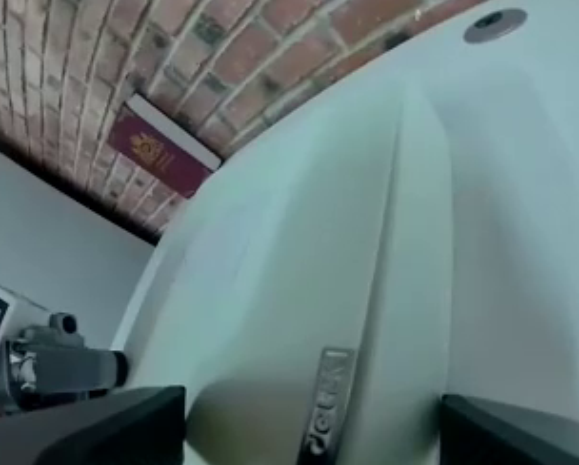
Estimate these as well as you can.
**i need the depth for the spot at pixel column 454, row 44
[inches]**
Close to 8.3 inches.

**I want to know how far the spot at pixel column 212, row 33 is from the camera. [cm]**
About 35.8 centimeters from the camera.

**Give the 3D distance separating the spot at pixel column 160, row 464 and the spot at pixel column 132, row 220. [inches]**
44.5 inches

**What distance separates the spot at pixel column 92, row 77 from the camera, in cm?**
The camera is 47.1 centimeters from the spot at pixel column 92, row 77.

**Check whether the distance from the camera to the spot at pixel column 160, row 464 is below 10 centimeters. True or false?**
true

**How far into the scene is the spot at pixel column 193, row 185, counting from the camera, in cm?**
About 61.7 centimeters.

